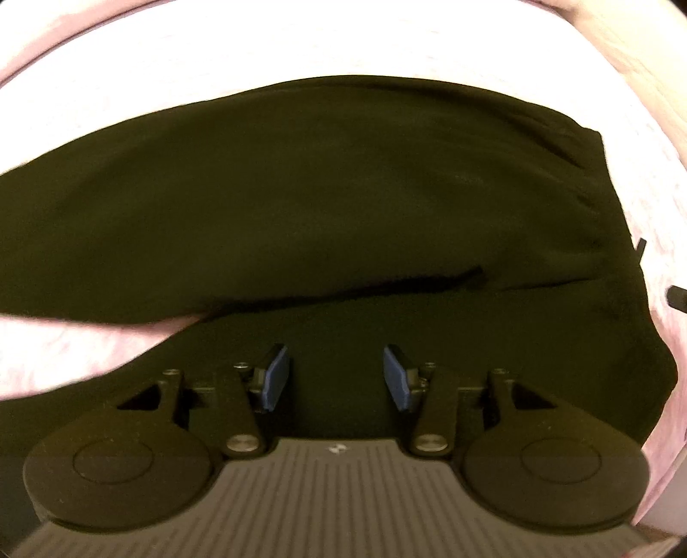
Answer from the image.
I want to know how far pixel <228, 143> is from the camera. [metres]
approx. 0.231 m
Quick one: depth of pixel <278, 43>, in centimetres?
approx. 29.6 cm
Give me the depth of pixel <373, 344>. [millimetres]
approx. 179 mm
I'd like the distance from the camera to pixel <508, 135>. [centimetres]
approx. 25.0 cm
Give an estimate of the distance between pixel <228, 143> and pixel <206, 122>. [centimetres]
approx. 3.6 cm
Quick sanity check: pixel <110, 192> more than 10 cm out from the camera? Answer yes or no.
yes
